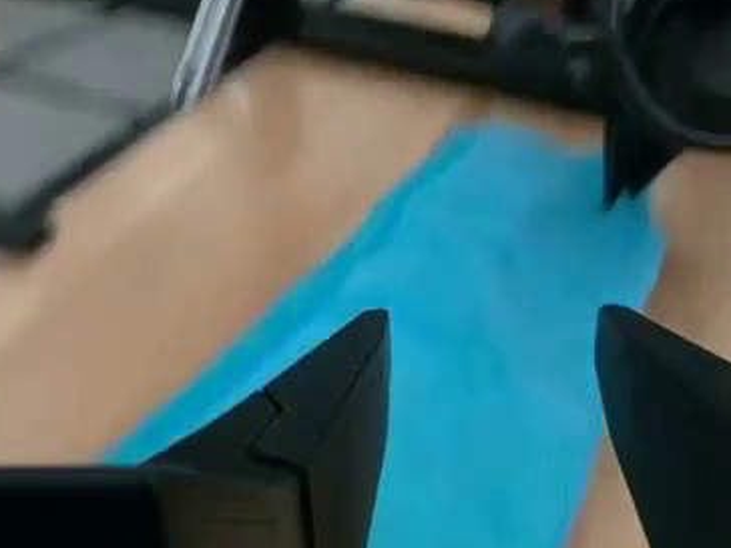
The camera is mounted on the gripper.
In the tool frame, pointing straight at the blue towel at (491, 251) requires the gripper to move down.
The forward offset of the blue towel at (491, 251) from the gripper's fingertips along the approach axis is 21.0 centimetres.
